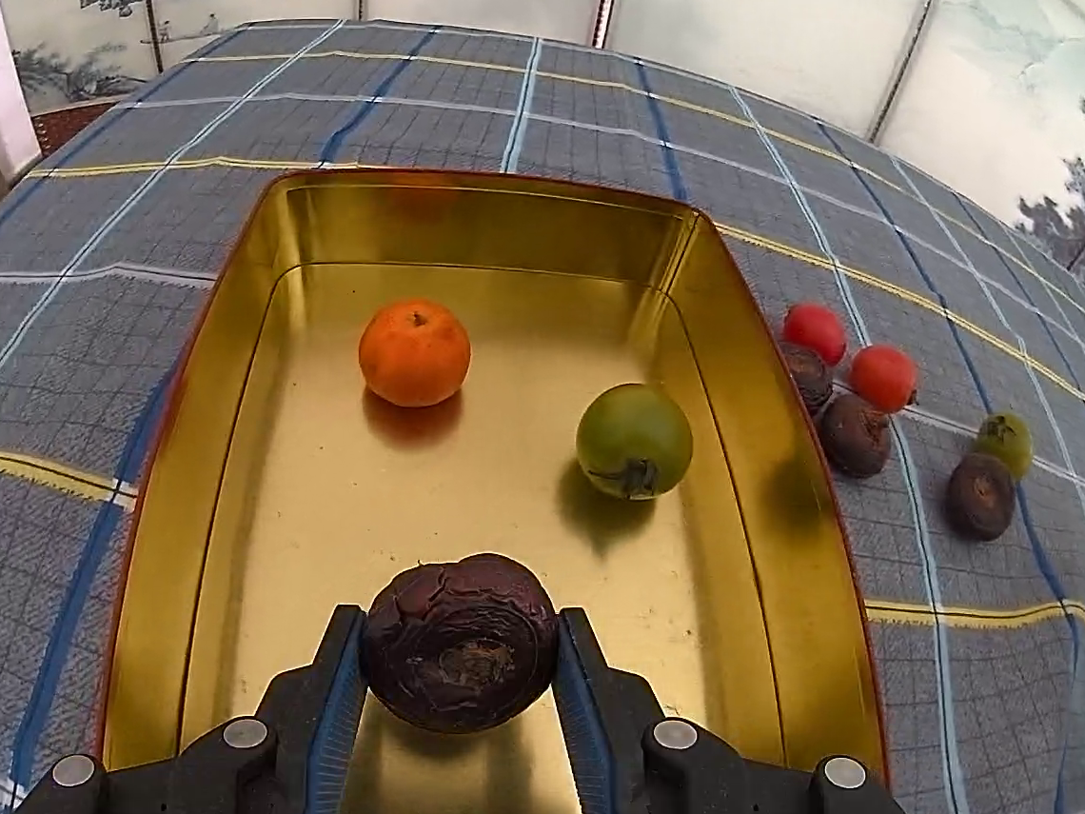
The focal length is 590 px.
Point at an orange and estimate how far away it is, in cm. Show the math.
Pixel: (414, 347)
Opposite edges: (358, 353), (470, 353)
Span in pixels = 470 - 358 = 112 px
Real span ≈ 3.7 cm
Distance = focal length * real span / span in pixels = 590 * 3.7 / 112 = 19.5 cm
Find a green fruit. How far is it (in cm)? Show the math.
Pixel: (636, 432)
Opposite edges: (634, 384), (634, 499)
Span in pixels = 499 - 384 = 115 px
Real span ≈ 3.5 cm
Distance = focal length * real span / span in pixels = 590 * 3.5 / 115 = 18.0 cm
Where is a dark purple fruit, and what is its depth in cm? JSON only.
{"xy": [462, 643], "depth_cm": 10.3}
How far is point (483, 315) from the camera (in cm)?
22.9
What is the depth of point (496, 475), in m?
0.191
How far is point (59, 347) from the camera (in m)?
0.209
